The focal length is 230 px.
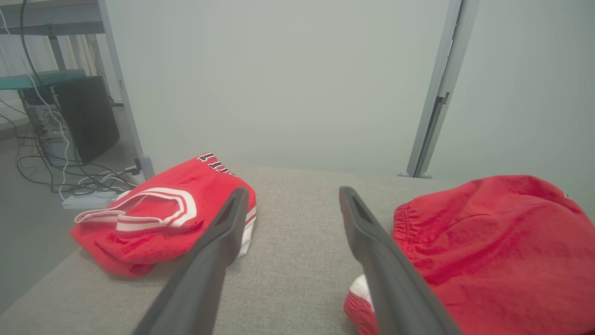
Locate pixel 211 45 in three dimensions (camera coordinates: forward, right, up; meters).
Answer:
(0.660, -0.251, 0.343)

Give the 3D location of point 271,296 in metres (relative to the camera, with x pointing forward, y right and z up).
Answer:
(0.219, -0.025, -0.127)

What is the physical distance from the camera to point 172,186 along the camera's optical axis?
0.299 metres

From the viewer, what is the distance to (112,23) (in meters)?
0.647

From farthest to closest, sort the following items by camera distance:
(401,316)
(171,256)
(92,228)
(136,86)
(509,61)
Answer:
(136,86), (509,61), (92,228), (171,256), (401,316)

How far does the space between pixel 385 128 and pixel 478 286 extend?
607 millimetres

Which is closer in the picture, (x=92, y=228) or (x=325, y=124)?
(x=92, y=228)

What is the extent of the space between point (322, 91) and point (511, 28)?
523 millimetres

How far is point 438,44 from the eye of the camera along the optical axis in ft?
2.019

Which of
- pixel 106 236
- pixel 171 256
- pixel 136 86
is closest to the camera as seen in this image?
pixel 171 256

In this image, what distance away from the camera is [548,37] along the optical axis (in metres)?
0.569

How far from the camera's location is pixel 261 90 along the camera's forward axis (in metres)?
0.706

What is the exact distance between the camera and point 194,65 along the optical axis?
27.09 inches

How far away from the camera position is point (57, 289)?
0.225 meters

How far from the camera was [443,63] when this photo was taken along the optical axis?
635 millimetres

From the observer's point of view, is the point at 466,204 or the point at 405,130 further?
the point at 405,130

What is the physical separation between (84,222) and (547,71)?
1.062 metres

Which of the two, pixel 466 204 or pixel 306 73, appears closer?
pixel 466 204

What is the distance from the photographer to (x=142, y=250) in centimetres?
21.2

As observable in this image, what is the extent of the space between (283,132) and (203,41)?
0.355 m

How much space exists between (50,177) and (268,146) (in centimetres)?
139.6

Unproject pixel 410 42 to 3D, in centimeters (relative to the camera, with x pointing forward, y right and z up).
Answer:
(61.9, 30.8, 33.2)

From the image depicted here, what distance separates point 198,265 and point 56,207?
150.2 centimetres
